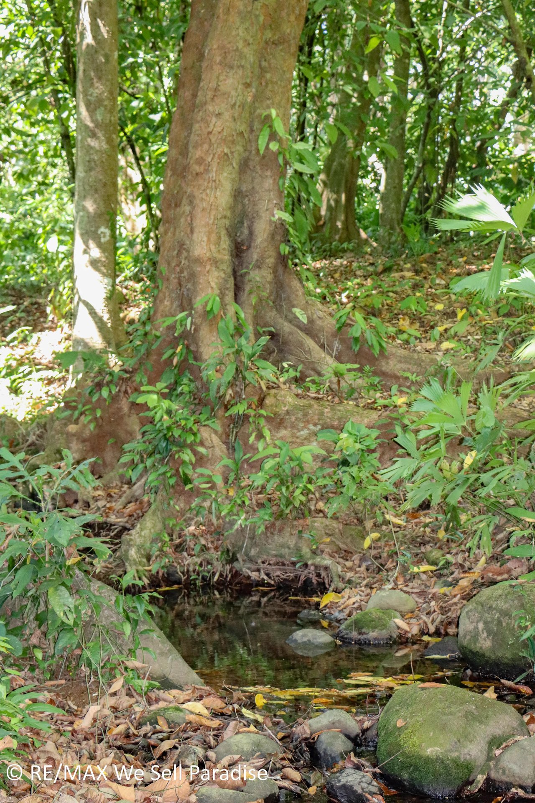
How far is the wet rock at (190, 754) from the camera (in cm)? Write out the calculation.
Edges: (177, 756), (204, 755)
True span ≈ 10.4 cm
Span in pixels = sqrt((204 - 177)^2 + (756 - 755)^2) = 27 px
Focal length ≈ 760 px
Distance = focal length * true span / span in pixels = 760 * 10.4 / 27 = 292.7 cm
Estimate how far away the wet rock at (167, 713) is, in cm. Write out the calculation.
Edges: (141, 716), (186, 716)
True span ≈ 18.6 cm
Span in pixels = 186 - 141 = 45 px
Distance = focal length * true span / span in pixels = 760 * 18.6 / 45 = 314.1 cm
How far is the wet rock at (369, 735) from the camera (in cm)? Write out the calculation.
Edges: (374, 721), (373, 749)
True span ≈ 11.9 cm
Span in pixels = sqrt((374 - 373)^2 + (749 - 721)^2) = 28 px
Distance = focal length * true span / span in pixels = 760 * 11.9 / 28 = 323.0 cm
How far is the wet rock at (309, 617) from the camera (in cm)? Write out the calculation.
Edges: (296, 616), (322, 616)
True span ≈ 16.0 cm
Span in pixels = 322 - 296 = 26 px
Distance = focal length * true span / span in pixels = 760 * 16.0 / 26 = 467.7 cm
